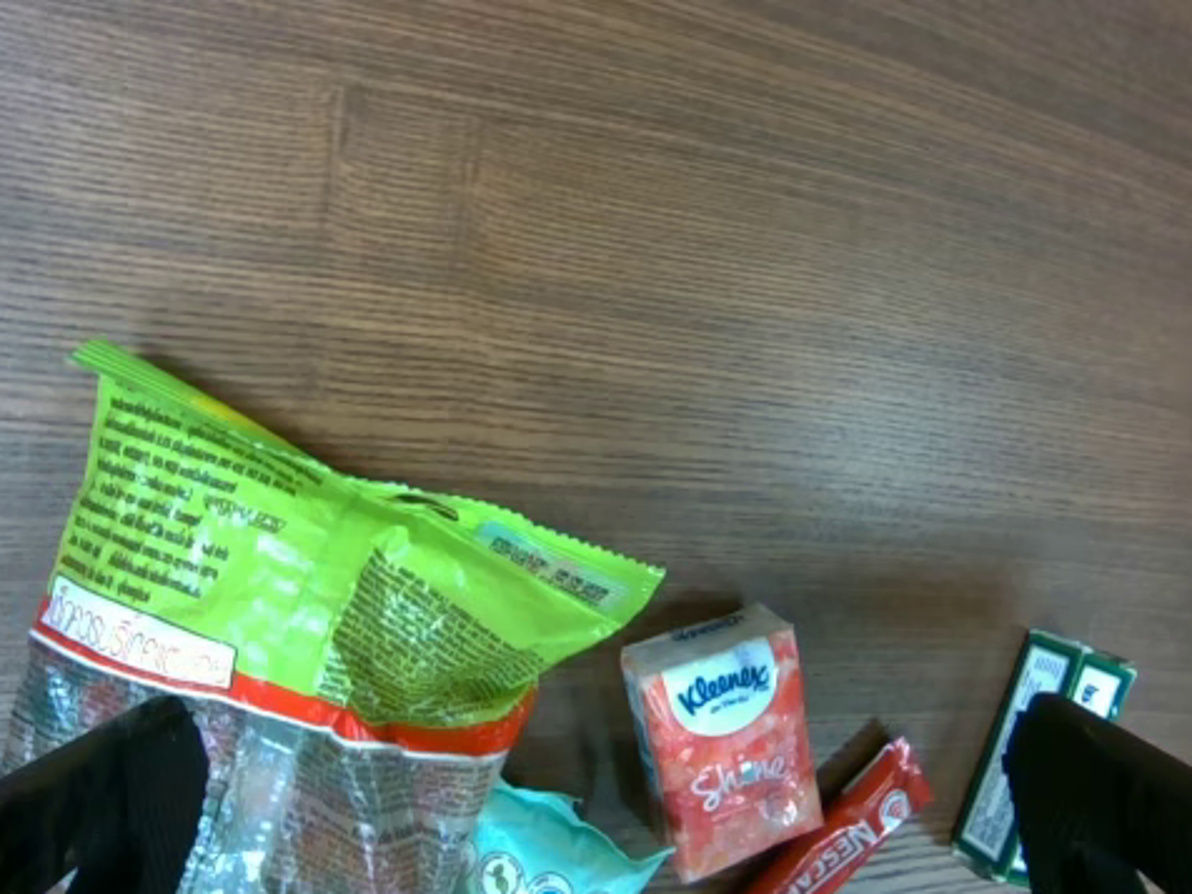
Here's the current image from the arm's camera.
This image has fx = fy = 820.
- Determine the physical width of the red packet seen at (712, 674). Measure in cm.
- 5.2 centimetres
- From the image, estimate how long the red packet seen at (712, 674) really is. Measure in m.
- 0.074 metres
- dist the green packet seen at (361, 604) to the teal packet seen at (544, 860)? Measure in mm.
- 101 millimetres
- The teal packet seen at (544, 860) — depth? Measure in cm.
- 23.2 centimetres
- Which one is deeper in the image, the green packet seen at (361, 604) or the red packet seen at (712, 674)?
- the red packet
